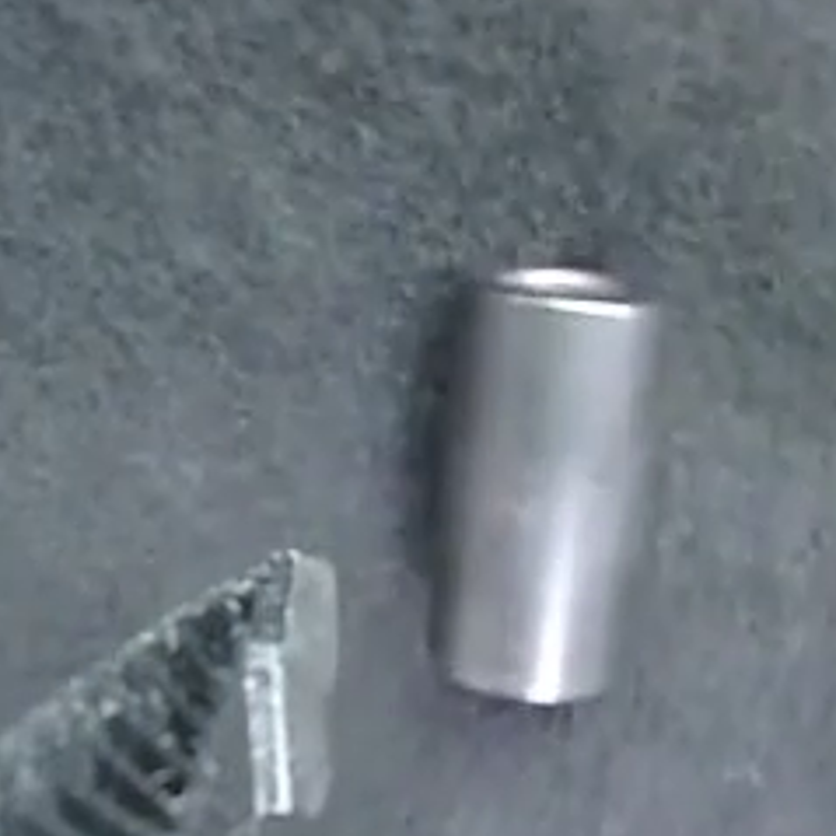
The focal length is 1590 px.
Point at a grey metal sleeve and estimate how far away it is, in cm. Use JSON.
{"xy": [547, 480], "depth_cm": 14.7}
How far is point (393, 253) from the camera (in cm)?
14.3
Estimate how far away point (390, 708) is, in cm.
15.3
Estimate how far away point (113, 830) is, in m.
0.10
